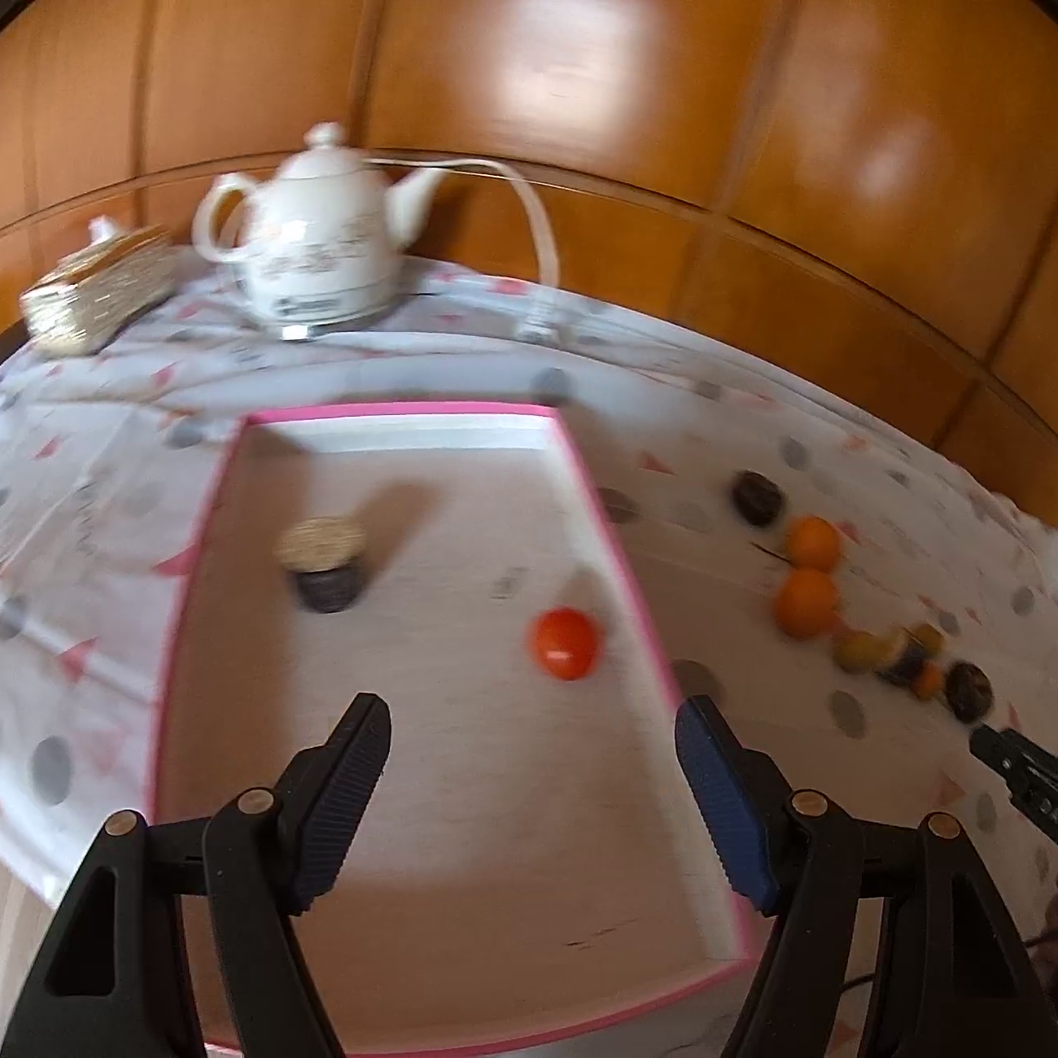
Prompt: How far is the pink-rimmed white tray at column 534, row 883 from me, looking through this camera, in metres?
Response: Maybe 0.148 m.

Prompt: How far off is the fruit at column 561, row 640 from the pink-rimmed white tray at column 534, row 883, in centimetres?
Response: ~9.2 cm

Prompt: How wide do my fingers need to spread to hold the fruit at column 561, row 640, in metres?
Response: 0.028 m, roughly.

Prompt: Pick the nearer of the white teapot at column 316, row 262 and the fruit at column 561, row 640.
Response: The closer one is the fruit.

